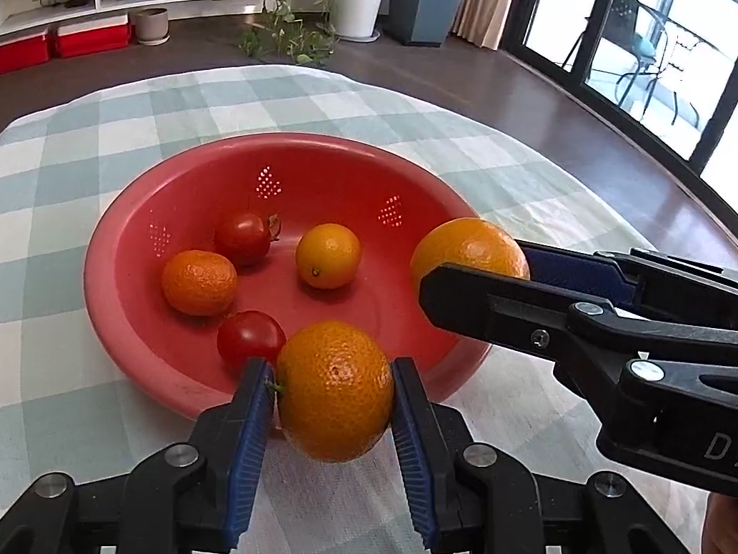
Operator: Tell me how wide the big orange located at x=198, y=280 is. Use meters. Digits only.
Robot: 0.039
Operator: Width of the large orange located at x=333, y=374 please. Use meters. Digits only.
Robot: 0.029
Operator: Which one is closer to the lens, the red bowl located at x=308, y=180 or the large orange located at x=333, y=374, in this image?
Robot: large orange
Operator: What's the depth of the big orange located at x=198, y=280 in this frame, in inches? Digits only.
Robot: 8.3
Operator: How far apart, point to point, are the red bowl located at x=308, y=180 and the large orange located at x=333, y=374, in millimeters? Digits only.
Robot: 187
